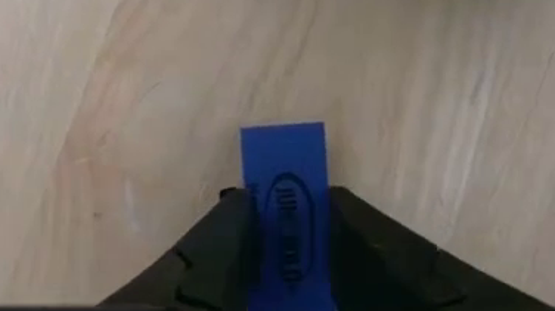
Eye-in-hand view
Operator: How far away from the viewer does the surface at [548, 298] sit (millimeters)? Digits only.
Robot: 99
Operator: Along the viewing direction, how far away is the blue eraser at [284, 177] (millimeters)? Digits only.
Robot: 94
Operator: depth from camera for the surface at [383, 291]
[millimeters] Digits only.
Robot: 74
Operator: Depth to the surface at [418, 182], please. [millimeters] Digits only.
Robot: 98
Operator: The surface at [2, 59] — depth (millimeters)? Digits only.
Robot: 93
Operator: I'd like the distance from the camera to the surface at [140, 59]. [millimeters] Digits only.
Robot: 94
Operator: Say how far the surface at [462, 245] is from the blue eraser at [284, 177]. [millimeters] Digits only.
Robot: 38
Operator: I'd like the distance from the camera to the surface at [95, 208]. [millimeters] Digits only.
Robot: 94
